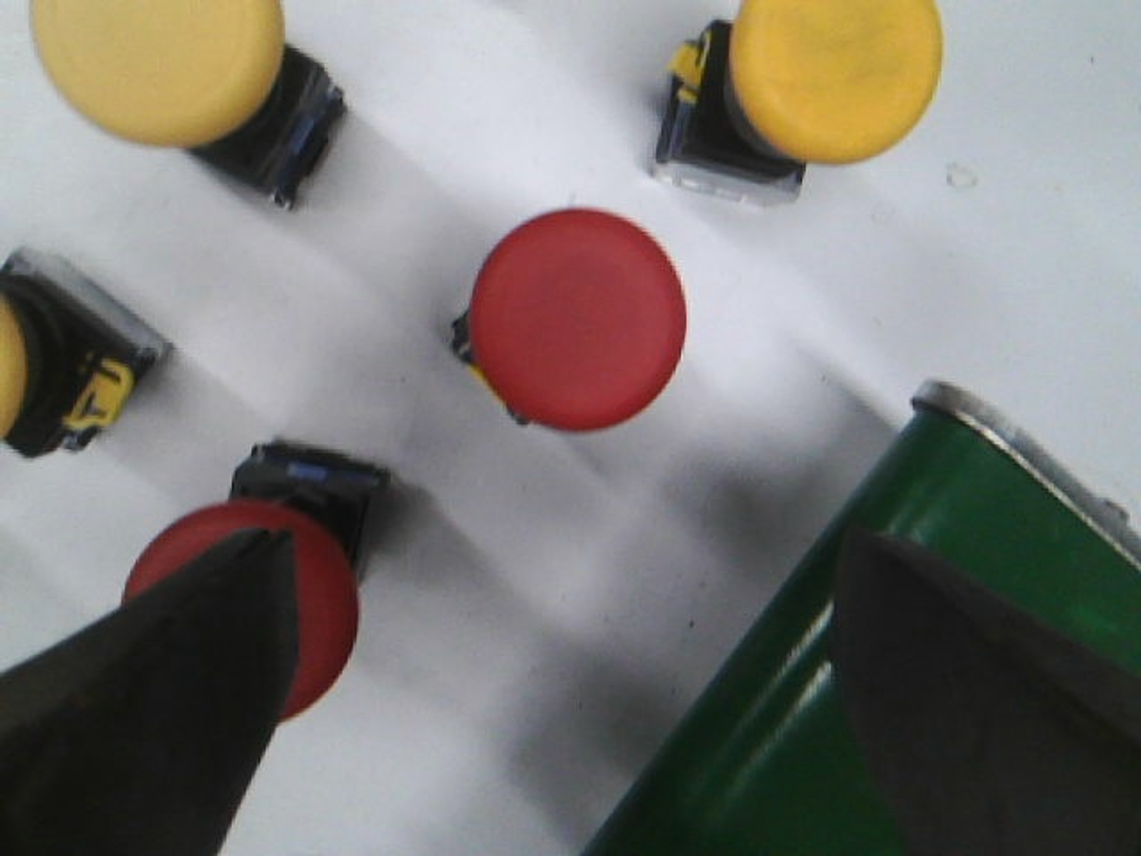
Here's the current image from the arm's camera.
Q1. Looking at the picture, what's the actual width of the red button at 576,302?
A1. 3.7 centimetres.

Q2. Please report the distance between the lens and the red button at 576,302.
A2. 15.0 centimetres.

